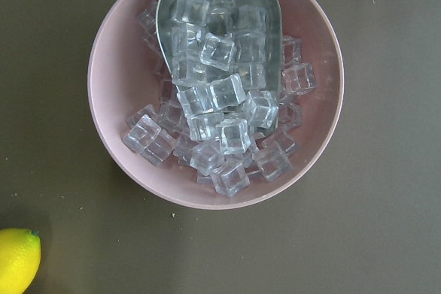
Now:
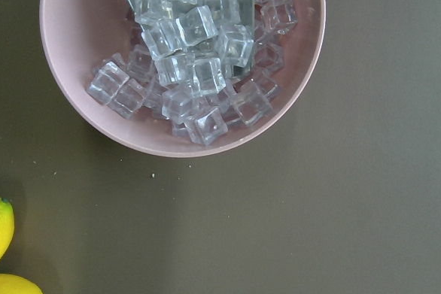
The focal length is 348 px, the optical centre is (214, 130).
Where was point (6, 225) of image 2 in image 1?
[34, 258]
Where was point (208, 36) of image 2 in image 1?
[239, 102]
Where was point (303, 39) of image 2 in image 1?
[321, 103]
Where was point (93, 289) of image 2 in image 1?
out of view
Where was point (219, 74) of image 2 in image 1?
[245, 133]
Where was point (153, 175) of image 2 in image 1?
[173, 215]
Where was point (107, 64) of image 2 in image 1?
[143, 117]
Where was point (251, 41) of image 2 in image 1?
[276, 108]
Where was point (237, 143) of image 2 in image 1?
[260, 199]
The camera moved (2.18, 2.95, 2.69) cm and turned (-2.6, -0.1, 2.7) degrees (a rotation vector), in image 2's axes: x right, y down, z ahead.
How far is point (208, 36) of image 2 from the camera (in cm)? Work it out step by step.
Match in image 1: (239, 102)
Lens distortion: small
With the camera's turn undone = (239, 102) rotated by (2.6, 0.1, -2.7) degrees = (238, 85)
Shift in y = 85 - 36 = 49 px
Pixels from centre = 85 - 130 = -45 px
Depth = (focal length * move down - pixels from centre * move ahead) / shift = (348 * 2.95 - (-45) * 2.69) / 49 = (1026.6 - (-121.05)) / 49 = 1147.65 / 49 = 23.4 cm
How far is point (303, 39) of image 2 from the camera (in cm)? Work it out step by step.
Match in image 1: (321, 103)
Lens distortion: small
With the camera's turn undone = (321, 103) rotated by (2.6, 0.1, -2.7) degrees = (320, 82)
Shift in y = 82 - 39 = 43 px
Pixels from centre = 82 - 130 = -48 px
Depth = (focal length * move down - pixels from centre * move ahead) / shift = (348 * 2.95 - (-48) * 2.69) / 43 = (1026.6 - (-129.12)) / 43 = 1155.72 / 43 = 26.9 cm
